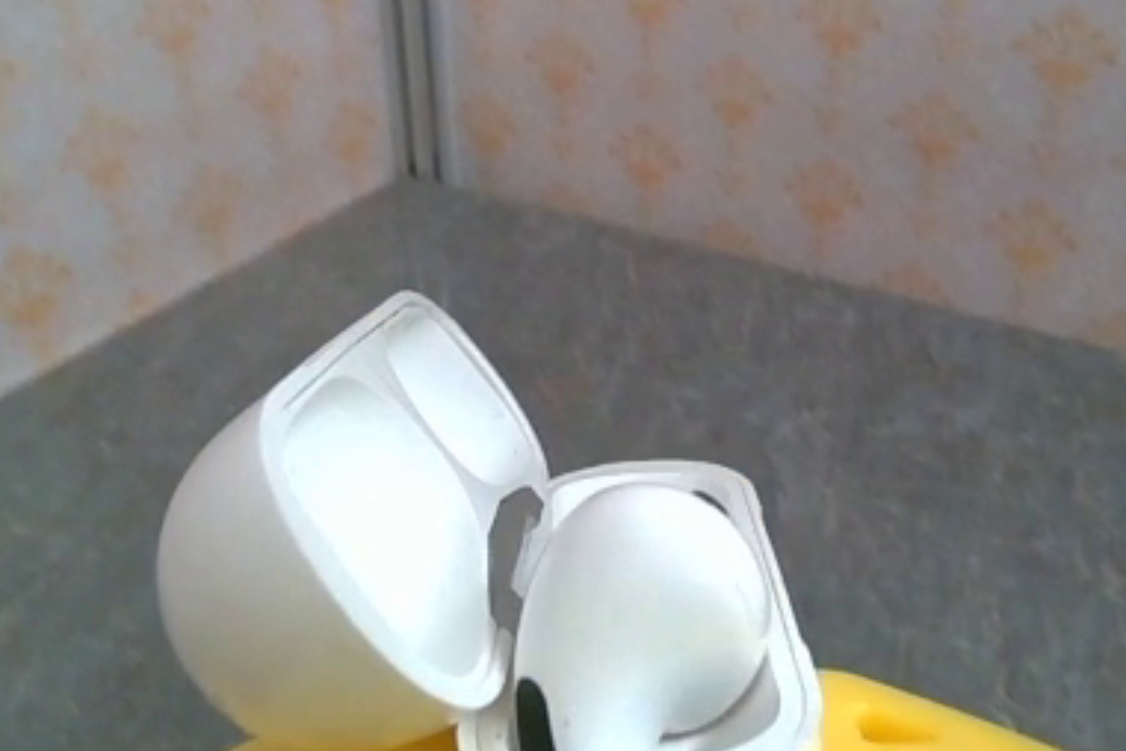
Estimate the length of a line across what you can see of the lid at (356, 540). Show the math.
True size ≈ 2.0 cm
Endpoints: (251, 408), (485, 701)
Size in pixels = √((485 - 251)² + (701 - 408)²) = 375 px
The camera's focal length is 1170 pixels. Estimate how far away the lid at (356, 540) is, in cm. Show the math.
Distance from the camera = focal length · true size / size in pixels = 1170 · 2.0 / 375 = 6.2 cm
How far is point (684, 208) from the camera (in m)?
0.871
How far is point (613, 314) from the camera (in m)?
0.728
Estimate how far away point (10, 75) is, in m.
0.635
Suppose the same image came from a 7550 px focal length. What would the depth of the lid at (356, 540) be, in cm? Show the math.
Distance from the camera = focal length · true size / size in pixels = 7550 · 2.0 / 375 = 40.3 cm
